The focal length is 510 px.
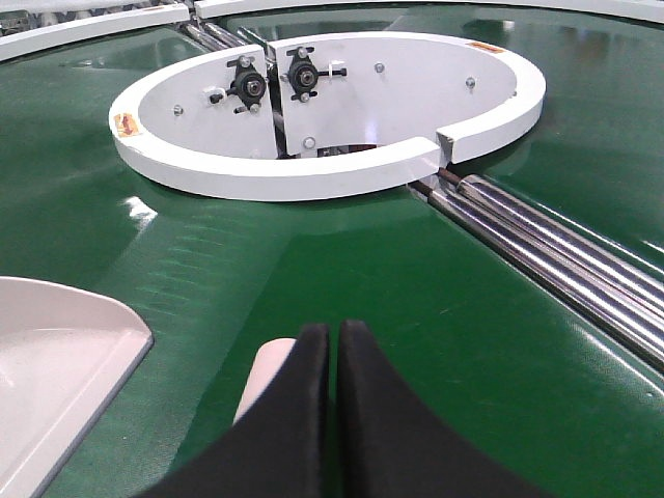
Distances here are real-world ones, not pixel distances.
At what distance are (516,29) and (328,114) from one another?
47.9 centimetres

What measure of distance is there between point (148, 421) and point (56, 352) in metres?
0.110

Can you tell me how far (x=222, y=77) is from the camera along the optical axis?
37.41 inches

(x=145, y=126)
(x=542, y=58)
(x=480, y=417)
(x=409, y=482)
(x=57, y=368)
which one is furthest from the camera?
(x=542, y=58)

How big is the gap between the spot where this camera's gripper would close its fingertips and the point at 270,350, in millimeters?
202

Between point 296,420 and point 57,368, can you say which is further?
point 57,368

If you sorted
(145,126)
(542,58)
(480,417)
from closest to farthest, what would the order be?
(480,417), (145,126), (542,58)

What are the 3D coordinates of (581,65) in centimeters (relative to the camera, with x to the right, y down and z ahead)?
(44.7, -30.2, 93.5)

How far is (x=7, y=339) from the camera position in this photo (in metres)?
0.410

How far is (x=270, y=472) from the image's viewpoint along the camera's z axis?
63 millimetres

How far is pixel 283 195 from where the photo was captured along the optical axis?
55.6 centimetres

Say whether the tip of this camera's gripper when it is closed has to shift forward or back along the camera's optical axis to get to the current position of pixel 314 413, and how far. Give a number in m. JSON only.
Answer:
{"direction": "back", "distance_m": 0.035}

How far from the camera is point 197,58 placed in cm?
92.8

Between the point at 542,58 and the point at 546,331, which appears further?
the point at 542,58

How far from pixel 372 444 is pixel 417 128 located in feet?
3.356

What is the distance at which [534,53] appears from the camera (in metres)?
1.013

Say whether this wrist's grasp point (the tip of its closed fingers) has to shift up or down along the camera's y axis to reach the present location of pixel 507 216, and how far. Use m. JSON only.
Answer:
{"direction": "up", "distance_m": 0.047}

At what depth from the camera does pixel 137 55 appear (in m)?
1.142

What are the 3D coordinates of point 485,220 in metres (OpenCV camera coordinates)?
(0.154, -0.013, 0.526)

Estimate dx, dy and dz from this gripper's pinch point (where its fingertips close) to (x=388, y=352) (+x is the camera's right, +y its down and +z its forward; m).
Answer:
(0.041, 0.058, 0.261)

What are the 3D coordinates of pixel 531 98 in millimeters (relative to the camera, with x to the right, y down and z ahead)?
(263, -180, 689)

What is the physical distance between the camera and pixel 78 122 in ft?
2.654

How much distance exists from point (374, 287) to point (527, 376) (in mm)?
141

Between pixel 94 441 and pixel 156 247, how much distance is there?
214 millimetres

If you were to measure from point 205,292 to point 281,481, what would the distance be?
15.89 inches

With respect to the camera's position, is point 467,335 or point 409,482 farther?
point 467,335

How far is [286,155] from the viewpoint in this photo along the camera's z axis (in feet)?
3.673
